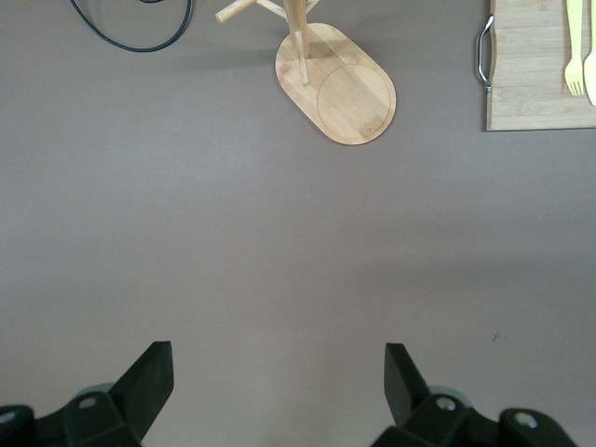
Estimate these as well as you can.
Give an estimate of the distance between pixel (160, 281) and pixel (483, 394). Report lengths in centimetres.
Somewhere around 62.0 cm.
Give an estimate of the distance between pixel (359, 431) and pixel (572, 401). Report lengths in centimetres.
Somewhere around 38.3 cm.
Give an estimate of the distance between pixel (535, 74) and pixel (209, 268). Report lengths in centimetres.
Somewhere around 62.5 cm.
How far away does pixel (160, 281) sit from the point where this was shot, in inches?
Pixel (160, 281) sits about 25.6 in away.
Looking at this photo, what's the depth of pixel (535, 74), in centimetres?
I'd say 56.6 cm.
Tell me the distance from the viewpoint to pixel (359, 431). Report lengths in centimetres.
It's roughly 66.8 cm from the lens.
